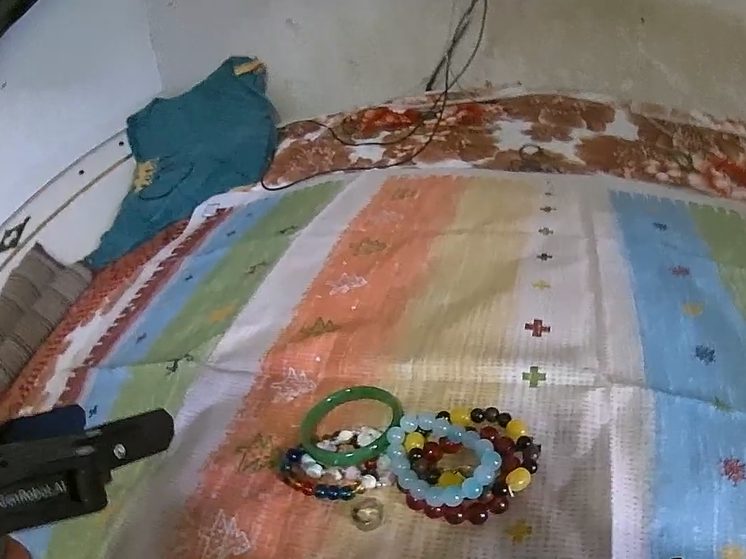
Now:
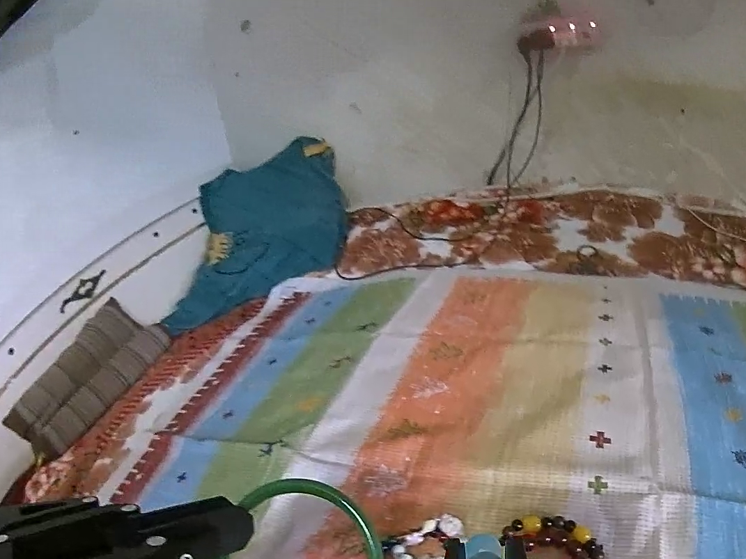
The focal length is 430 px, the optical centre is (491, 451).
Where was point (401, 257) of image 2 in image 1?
[330, 163]
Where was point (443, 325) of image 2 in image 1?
[367, 221]
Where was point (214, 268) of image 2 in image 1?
[139, 195]
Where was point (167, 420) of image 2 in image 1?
[84, 355]
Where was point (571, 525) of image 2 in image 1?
[505, 418]
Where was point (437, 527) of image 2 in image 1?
[350, 435]
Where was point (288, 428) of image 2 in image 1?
[197, 341]
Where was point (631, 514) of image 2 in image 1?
[574, 409]
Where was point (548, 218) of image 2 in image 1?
[490, 120]
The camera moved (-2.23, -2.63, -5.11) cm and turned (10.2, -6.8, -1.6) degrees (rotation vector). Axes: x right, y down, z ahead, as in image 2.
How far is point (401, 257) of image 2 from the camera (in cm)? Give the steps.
Match in image 1: (330, 163)
Lens distortion: too large to triangulate
Depth ~ 76.9 cm
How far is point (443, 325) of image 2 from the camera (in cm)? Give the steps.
Match in image 1: (367, 221)
Lens distortion: too large to triangulate
Depth ~ 56.1 cm
